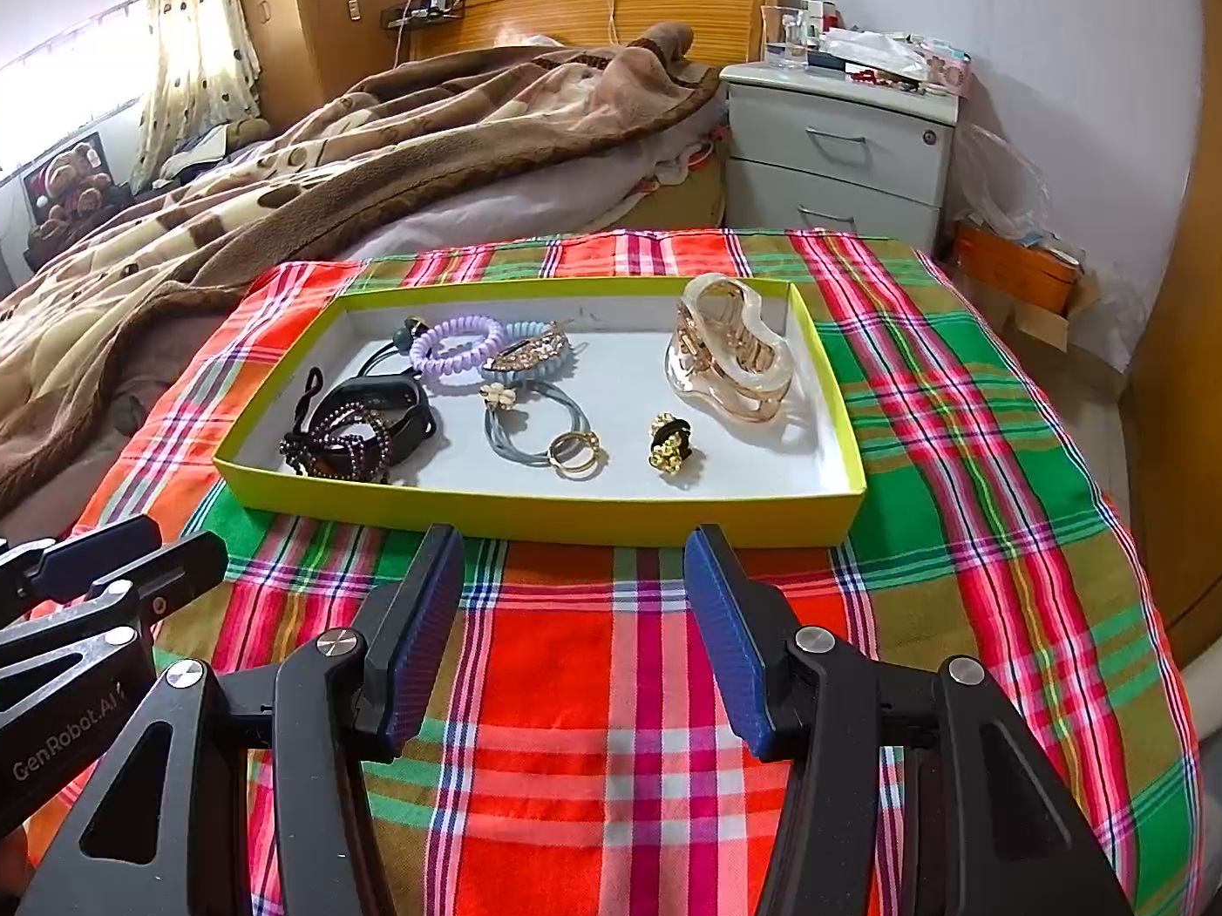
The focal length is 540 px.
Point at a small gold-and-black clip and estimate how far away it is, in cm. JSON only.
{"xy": [668, 444], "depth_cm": 21.5}
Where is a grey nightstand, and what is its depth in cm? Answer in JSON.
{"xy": [840, 163], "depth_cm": 72.2}
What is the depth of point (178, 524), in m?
0.219
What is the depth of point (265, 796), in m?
0.126
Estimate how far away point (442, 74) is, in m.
1.216
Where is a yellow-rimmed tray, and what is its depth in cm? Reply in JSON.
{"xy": [539, 510], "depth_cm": 18.6}
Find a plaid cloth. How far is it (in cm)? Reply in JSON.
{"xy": [966, 446], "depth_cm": 20.9}
